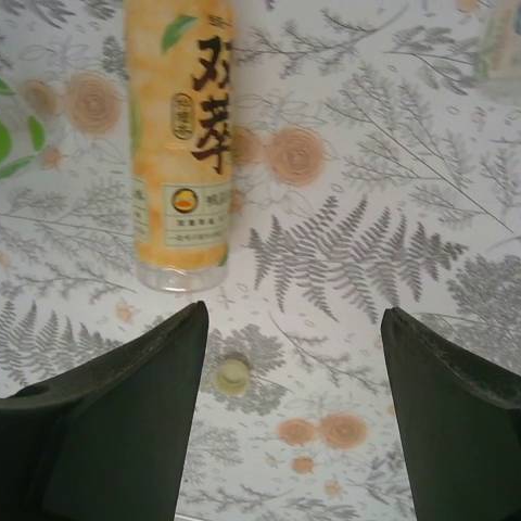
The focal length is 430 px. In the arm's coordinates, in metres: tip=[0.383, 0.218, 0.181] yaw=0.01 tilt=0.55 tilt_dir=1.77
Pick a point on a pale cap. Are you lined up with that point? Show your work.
Pale cap: at (232, 375)
Spot straight below the gripper: (323, 210)
Error right in the image ≈ -0.073 m
Error up in the image ≈ -0.145 m
Image right, in the arm's axes = (cos(yaw), sin(yaw)) = (cos(0.01), sin(0.01)) = (1.000, 0.010)
Image up, in the arm's axes = (-sin(yaw), cos(yaw)) = (-0.010, 1.000)
Move = error right * image right + error up * image up = -0.073 * (1.000, 0.010) + (-0.145) * (-0.010, 1.000) = (-0.072, -0.146) m
Goal = tip + move = (0.383, 0.218) + (-0.072, -0.146) = (0.311, 0.072) m
Length of the move = sqrt((-0.072)^2 + (-0.146)^2) = 0.163 m
Lined up (within 0.02 m)? 0.163 >= 0.02, so no
